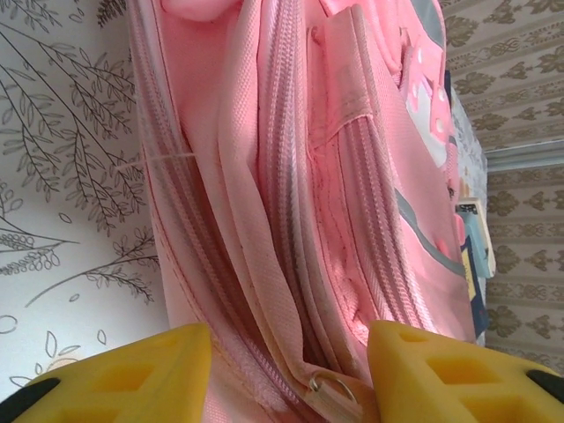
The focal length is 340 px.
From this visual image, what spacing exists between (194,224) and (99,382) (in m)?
0.046

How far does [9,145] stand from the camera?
0.131 meters

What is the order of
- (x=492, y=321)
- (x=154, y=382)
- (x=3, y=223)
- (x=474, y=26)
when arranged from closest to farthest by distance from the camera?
1. (x=154, y=382)
2. (x=3, y=223)
3. (x=474, y=26)
4. (x=492, y=321)

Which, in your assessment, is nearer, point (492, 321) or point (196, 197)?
point (196, 197)

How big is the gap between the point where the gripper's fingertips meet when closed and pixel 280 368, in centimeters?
1.0

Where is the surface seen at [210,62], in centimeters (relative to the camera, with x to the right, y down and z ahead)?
(-2.4, -4.7, 10.8)

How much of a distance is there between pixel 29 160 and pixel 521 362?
0.171 meters

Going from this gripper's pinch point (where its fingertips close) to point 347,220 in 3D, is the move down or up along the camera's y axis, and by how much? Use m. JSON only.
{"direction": "up", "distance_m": 0.032}

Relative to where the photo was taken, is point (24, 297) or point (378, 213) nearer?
point (378, 213)

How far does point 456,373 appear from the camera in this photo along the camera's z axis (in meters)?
0.071

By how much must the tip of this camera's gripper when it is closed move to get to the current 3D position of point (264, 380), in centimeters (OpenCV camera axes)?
(-0.8, 1.4, 0.5)

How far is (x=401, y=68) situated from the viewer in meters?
0.232

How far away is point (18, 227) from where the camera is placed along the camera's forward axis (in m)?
0.131

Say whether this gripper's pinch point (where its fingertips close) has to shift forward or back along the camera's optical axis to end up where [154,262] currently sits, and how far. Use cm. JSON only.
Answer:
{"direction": "forward", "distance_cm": 7.9}

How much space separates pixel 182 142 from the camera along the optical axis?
0.332ft

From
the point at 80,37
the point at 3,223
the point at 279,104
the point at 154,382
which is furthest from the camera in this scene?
the point at 80,37

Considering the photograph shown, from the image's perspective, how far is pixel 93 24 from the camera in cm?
15.6

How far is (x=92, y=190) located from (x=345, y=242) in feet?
0.383

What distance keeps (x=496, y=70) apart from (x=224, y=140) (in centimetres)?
71.6

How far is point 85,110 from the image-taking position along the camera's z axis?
15.2cm

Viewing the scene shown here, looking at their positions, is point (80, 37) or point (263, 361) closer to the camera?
point (263, 361)

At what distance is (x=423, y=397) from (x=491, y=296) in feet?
2.821

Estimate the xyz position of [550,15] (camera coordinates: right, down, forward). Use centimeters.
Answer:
(40.1, -29.7, 51.6)

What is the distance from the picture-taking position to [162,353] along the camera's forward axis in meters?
0.074

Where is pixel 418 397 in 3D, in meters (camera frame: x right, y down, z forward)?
(0.025, 0.034, 0.063)

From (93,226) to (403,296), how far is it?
13.2 cm

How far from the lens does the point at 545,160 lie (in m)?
0.799
